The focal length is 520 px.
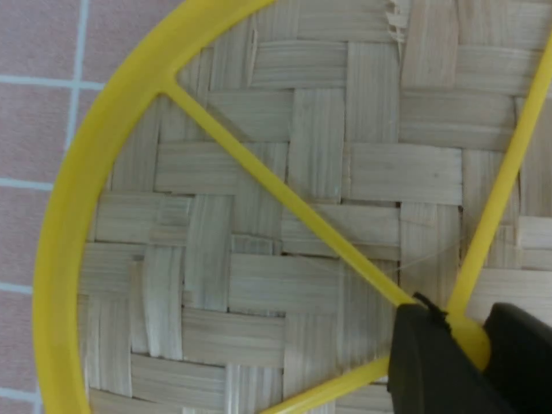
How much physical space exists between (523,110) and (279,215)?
0.244 feet

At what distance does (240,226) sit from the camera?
0.504ft

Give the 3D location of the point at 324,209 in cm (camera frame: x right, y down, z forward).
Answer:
(1.4, 0.1, 15.2)

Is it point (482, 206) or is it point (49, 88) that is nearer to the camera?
point (482, 206)

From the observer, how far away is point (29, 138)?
184 millimetres

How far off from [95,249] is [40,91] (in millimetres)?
68

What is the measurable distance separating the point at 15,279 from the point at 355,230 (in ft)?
0.398

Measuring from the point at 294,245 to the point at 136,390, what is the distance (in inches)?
2.47

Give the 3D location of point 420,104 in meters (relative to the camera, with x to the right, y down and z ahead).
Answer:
(0.042, -0.030, 0.154)

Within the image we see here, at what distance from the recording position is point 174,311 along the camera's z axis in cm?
15.1

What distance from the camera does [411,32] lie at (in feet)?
0.511

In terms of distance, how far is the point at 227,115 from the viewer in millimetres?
159

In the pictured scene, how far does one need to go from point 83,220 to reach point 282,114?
68mm

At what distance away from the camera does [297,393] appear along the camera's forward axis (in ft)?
0.478

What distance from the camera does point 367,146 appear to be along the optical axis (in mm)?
153

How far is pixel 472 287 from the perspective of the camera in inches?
5.42

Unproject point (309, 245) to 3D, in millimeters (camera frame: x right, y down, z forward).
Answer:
(10, 11, 151)

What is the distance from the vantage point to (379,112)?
0.155 metres

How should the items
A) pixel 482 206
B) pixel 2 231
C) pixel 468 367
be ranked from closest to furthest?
pixel 468 367 → pixel 482 206 → pixel 2 231

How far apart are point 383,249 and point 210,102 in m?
0.068

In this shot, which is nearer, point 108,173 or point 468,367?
point 468,367

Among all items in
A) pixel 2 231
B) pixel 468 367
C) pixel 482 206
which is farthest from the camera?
pixel 2 231

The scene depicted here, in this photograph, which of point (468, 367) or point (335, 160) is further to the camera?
point (335, 160)
